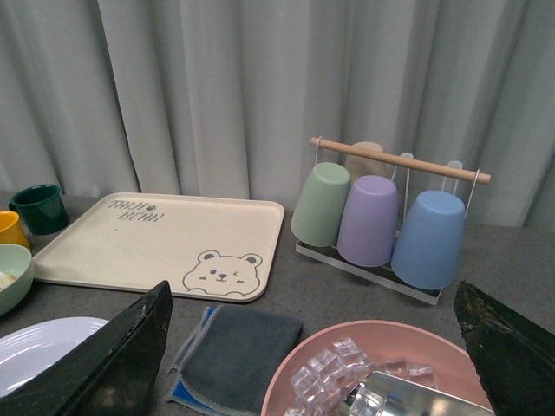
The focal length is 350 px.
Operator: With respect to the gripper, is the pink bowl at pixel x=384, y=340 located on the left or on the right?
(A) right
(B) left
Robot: (A)
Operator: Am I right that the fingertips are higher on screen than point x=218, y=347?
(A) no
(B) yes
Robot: (B)
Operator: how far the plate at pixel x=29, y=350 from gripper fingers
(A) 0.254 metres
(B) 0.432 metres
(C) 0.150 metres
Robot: (B)
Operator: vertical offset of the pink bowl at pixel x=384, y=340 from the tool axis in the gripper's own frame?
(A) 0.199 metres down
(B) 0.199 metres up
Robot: (A)
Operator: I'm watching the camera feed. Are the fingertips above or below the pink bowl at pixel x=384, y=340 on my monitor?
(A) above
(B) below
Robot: (A)
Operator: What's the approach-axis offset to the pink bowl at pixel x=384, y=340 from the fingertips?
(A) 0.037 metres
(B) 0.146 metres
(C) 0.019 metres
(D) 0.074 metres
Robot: (B)
